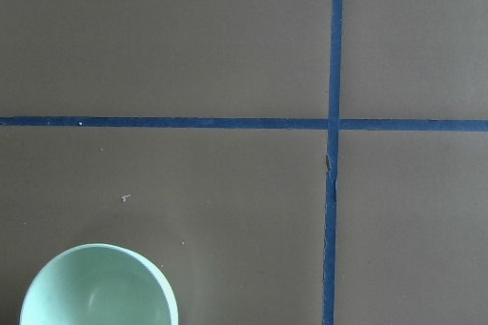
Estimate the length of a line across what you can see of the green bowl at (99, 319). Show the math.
Physical size ~ 13.1 cm
Opposite edges: (20, 317), (177, 317)
Size in the image = 177 - 20 = 157 px
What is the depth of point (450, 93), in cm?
40.0
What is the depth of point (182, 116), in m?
0.43
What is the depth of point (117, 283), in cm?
41.3
